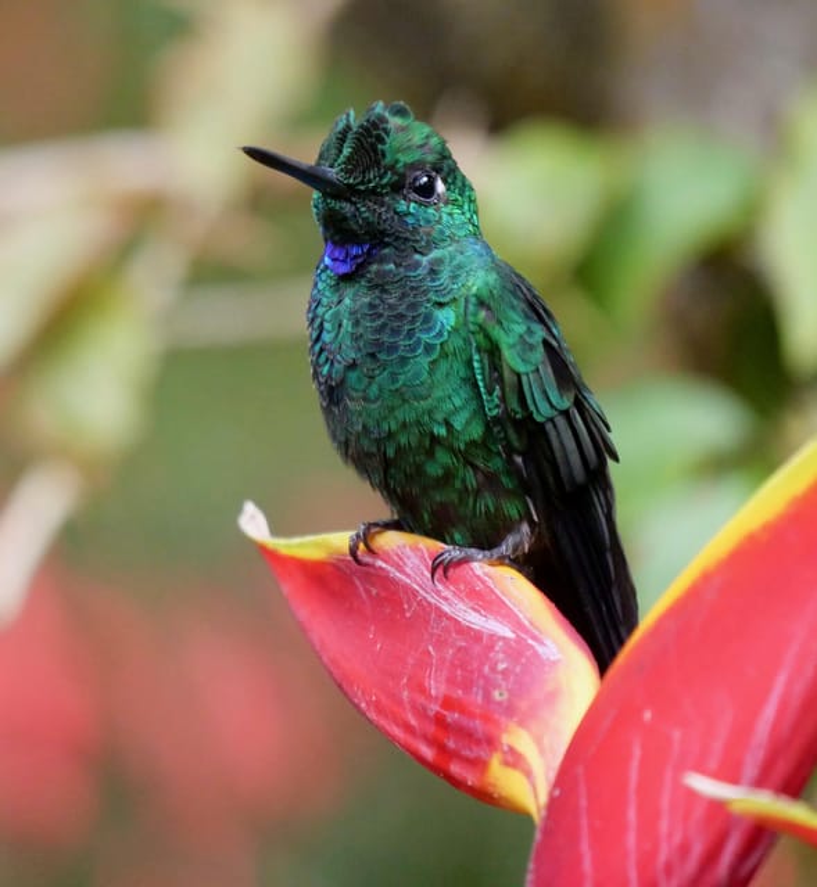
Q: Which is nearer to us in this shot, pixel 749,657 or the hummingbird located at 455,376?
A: pixel 749,657
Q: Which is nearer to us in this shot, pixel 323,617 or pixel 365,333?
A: pixel 323,617
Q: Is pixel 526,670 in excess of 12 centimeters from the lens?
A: yep
